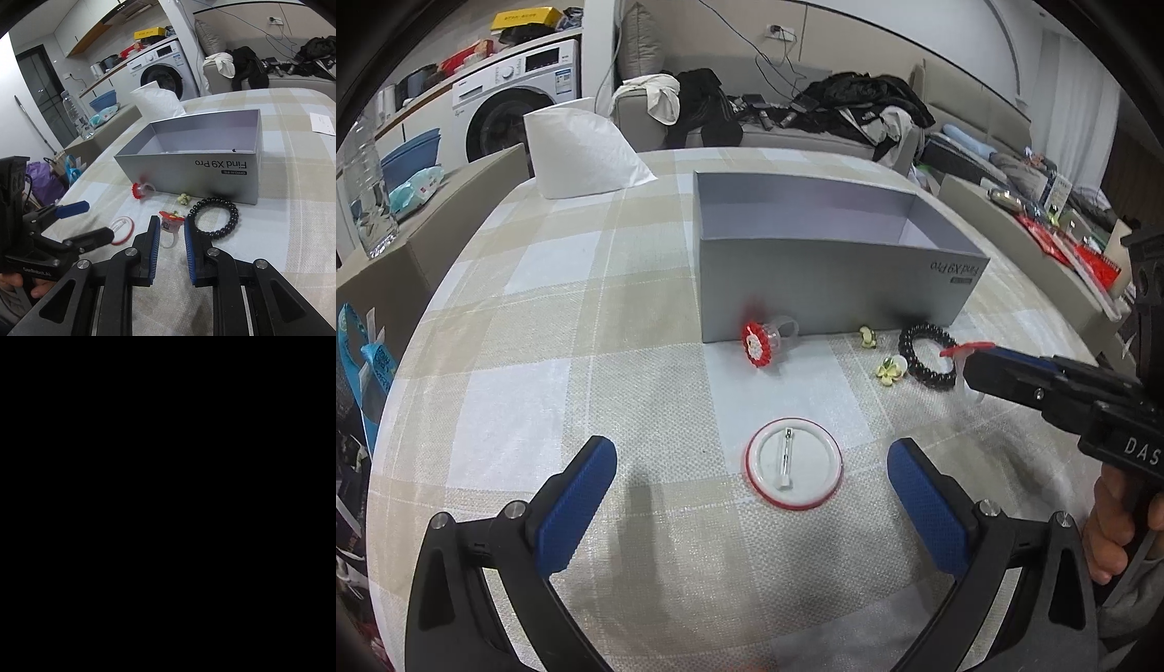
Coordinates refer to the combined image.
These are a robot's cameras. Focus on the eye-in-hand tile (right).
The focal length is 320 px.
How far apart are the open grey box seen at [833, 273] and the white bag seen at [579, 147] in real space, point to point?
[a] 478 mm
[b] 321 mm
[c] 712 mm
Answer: b
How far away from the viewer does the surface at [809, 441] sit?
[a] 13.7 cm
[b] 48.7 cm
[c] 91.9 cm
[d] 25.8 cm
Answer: a
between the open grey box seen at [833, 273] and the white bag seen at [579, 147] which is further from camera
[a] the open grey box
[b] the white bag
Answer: b
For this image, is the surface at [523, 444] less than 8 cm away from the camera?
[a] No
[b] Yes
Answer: a
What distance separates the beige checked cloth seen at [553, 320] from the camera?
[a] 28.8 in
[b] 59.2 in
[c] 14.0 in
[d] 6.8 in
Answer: d
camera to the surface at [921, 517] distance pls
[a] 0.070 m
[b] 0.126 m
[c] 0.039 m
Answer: a
